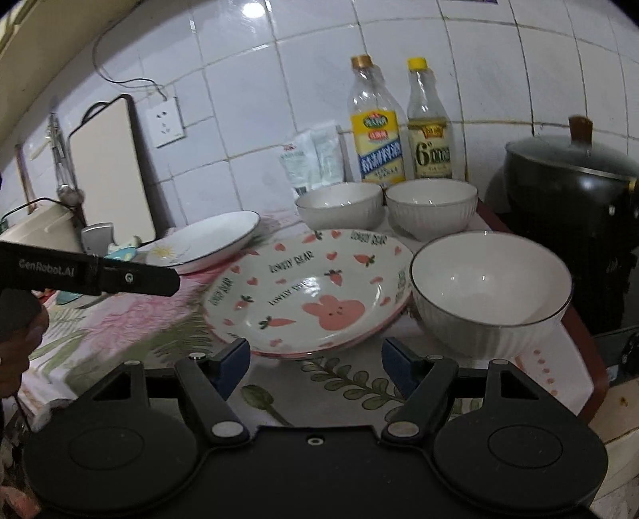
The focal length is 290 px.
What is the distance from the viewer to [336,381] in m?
0.201

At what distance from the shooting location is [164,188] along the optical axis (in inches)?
23.82

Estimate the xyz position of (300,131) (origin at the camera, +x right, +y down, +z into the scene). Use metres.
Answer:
(-0.023, -0.256, 0.483)

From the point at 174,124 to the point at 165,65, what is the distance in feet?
0.461

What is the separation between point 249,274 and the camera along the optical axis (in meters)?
0.328

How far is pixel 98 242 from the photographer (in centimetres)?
63.4

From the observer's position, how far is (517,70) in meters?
0.345

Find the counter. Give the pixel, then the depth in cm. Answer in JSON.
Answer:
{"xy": [340, 391], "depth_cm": 19.3}

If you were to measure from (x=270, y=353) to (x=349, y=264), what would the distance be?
15.2 cm

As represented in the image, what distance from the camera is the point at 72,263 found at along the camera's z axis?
0.385 feet

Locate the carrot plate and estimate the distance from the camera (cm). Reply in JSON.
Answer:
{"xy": [308, 287], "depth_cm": 30.5}

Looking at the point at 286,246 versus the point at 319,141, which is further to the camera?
the point at 319,141

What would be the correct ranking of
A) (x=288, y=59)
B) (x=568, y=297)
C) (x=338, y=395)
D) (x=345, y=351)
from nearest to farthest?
(x=568, y=297), (x=338, y=395), (x=345, y=351), (x=288, y=59)

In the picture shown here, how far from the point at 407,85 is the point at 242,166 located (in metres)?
0.350

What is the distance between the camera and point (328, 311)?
26.3cm

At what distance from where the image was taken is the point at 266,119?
0.496 meters

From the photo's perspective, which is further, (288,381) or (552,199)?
(552,199)

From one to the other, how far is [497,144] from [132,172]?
2.470ft

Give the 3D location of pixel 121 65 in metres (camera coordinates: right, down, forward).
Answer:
(-0.441, -0.483, 0.443)
